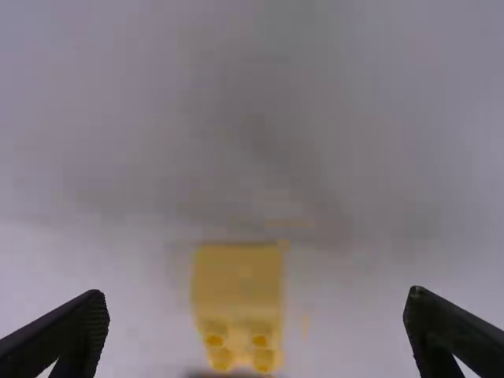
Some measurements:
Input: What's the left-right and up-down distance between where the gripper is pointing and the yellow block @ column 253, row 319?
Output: Left 0.1 centimetres, down 1.6 centimetres
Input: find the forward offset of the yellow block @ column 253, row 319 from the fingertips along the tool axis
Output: 0.9 centimetres
